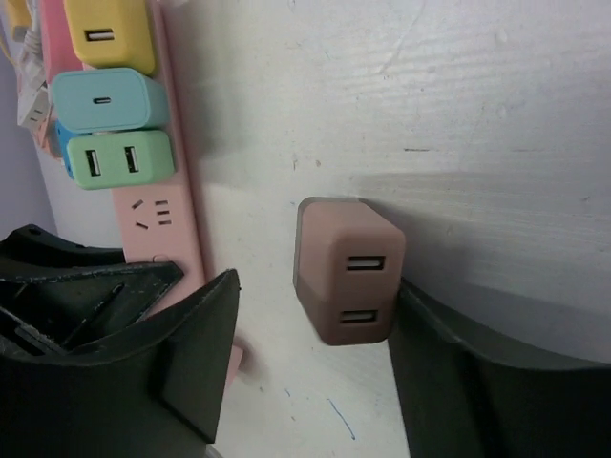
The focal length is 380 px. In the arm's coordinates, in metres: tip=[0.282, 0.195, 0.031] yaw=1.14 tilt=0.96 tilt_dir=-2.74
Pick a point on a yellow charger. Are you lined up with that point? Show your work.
Yellow charger: pixel (108, 33)
Going straight down, the gripper lands at: (309, 280)
Offset right in the picture ≈ -0.093 m
Offset up in the picture ≈ 0.098 m
Picture right, in the arm's axes = (cos(yaw), sin(yaw)) = (cos(1.14), sin(1.14)) = (0.418, 0.909)
Picture up, in the arm's axes = (-sin(yaw), cos(yaw)) = (-0.909, 0.418)
Move = offset right * picture right + offset up * picture up = -0.093 * (0.418, 0.909) + 0.098 * (-0.909, 0.418) = (-0.128, -0.044) m
Target = tip + move = (0.282, 0.195) + (-0.128, -0.044) = (0.154, 0.151) m
Distance to move = sqrt((-0.128)^2 + (-0.044)^2) = 0.135 m
Lined up (within 0.02 m)? 0.135 >= 0.02, so no
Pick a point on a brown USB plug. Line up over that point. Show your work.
Brown USB plug: pixel (348, 272)
Going straight down, the gripper lands at: (309, 280)
Offset right in the picture ≈ 0.032 m
Offset up in the picture ≈ 0.017 m
Picture right, in the arm's axes = (cos(yaw), sin(yaw)) = (cos(1.14), sin(1.14)) = (0.418, 0.909)
Picture up, in the arm's axes = (-sin(yaw), cos(yaw)) = (-0.909, 0.418)
Move = offset right * picture right + offset up * picture up = 0.032 * (0.418, 0.909) + 0.017 * (-0.909, 0.418) = (-0.002, 0.036) m
Target = tip + move = (0.282, 0.195) + (-0.002, 0.036) = (0.280, 0.231) m
Distance to move = sqrt((-0.002)^2 + 0.036^2) = 0.036 m
Lined up before the move (within 0.02 m)? 0.036 >= 0.02, so no
